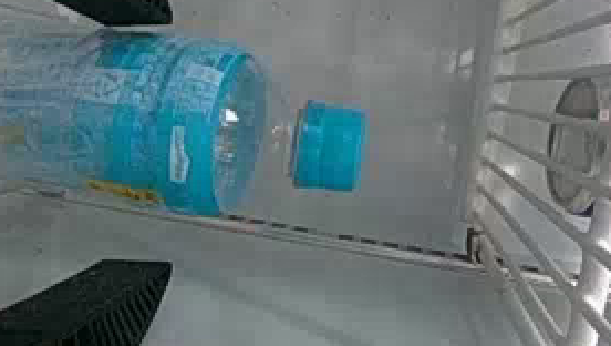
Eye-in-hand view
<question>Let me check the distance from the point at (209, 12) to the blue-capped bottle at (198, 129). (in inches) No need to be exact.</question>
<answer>8 in</answer>
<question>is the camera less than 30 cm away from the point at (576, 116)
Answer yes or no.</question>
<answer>Yes</answer>
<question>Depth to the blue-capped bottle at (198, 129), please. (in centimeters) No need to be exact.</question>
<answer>15 cm</answer>
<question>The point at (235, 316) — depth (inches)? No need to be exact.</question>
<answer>8 in</answer>
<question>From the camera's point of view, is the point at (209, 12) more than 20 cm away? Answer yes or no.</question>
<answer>Yes</answer>
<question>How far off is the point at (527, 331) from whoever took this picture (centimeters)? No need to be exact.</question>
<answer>18 cm</answer>
